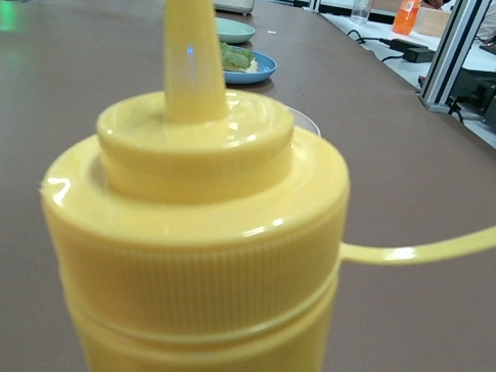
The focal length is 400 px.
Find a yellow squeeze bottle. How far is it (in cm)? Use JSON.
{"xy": [195, 216], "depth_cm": 6.3}
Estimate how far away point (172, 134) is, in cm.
6.6
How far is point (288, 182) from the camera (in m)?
0.072
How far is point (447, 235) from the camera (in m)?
0.383
